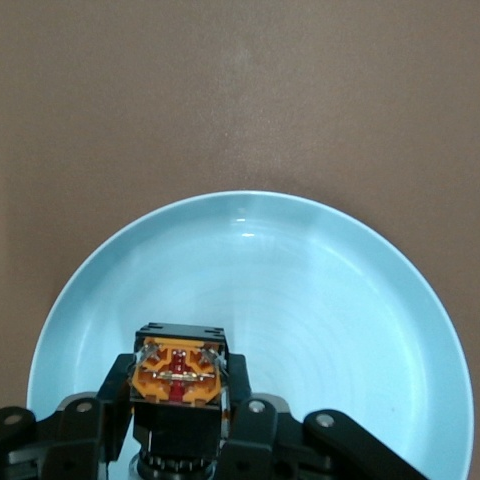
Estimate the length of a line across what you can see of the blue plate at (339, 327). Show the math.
Physical size ≈ 16.5 cm
Opposite edges: (63, 290), (462, 353)
Apparent size = √((462 − 63)² + (353 − 290)²) = 404 px
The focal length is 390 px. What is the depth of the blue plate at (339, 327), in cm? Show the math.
Distance = focal length × physical size ÷ apparent size = 390 × 16.5 ÷ 404 = 15.9 cm
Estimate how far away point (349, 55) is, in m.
0.18
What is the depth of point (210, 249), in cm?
17.3
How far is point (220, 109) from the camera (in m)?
0.18
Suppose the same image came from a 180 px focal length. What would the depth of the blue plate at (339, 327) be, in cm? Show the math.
Distance = focal length × physical size ÷ apparent size = 180 × 16.5 ÷ 404 = 7.4 cm
